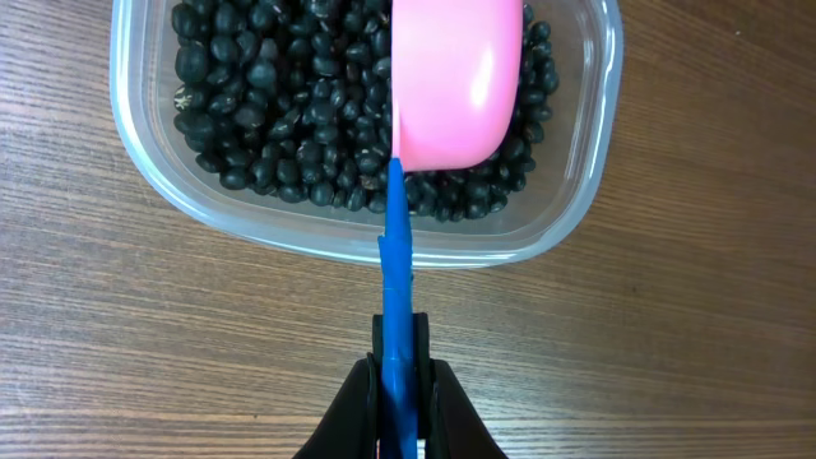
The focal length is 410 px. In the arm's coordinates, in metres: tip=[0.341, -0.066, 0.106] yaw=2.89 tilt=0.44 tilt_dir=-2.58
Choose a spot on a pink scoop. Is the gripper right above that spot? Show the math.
Pink scoop: at (454, 36)
Going straight down, the gripper lands at: (402, 380)
Offset right in the picture ≈ 0.021 m
Offset up in the picture ≈ 0.085 m
Picture right, in the arm's axes = (cos(yaw), sin(yaw)) = (cos(2.89), sin(2.89)) = (-0.969, 0.249)
Picture up, in the arm's axes = (-sin(yaw), cos(yaw)) = (-0.249, -0.969)
Move = offset right × picture right + offset up × picture up = 0.021 × (-0.969, 0.249) + 0.085 × (-0.249, -0.969) = (-0.042, -0.077) m
Target = tip + move = (0.341, -0.066) + (-0.042, -0.077) = (0.299, -0.143) m
Distance to move = √((-0.042)² + (-0.077)²) = 0.088 m
Lined up (within 0.02 m)? 0.088 ≥ 0.02, so no
